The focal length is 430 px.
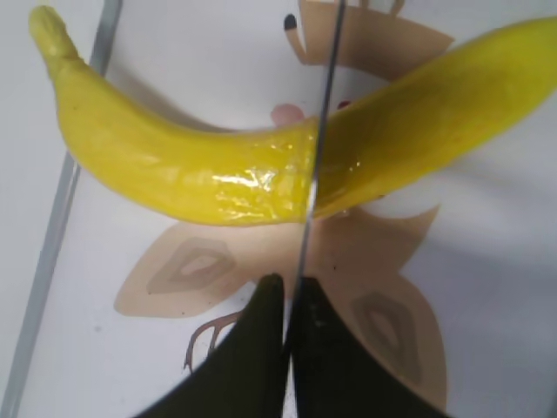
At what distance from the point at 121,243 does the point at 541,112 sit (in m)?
0.17

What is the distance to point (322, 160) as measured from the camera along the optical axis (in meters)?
0.13

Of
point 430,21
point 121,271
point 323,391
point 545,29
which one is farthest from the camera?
point 121,271

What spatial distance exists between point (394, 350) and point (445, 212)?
2.19 inches

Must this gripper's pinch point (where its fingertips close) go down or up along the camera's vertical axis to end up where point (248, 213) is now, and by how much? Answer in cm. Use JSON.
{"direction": "up", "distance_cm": 2.7}

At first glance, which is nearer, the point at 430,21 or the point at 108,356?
the point at 430,21

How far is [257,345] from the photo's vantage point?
83 millimetres

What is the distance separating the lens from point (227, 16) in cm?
16.5

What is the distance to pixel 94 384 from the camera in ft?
0.60

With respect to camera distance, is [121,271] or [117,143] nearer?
[117,143]

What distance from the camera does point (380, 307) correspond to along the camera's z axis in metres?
0.16

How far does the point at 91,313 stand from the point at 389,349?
12.2 centimetres

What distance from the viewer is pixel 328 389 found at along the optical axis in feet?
0.22

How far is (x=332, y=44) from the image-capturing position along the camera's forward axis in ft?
0.52

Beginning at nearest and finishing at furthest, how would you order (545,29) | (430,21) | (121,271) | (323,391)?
1. (323,391)
2. (545,29)
3. (430,21)
4. (121,271)

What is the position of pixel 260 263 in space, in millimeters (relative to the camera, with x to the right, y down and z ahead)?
(-8, 27, 169)

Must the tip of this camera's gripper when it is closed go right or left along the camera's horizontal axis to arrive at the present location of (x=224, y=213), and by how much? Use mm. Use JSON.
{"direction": "left", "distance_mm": 20}

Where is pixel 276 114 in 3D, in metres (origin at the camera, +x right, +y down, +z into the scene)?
(-0.002, -0.031, 0.163)

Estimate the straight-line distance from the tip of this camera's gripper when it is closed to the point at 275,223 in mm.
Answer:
31

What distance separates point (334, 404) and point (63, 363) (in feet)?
0.53

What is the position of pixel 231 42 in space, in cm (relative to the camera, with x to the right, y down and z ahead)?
(-1.9, -5.9, 16.5)

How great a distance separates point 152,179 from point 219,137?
26mm

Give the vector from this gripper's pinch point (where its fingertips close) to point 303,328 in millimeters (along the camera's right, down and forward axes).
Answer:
(3, -4, -29)

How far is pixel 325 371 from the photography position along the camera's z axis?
7.4cm

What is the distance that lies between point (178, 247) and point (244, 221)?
4.6cm

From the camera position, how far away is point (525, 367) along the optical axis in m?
0.16

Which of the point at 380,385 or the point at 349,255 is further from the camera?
the point at 349,255
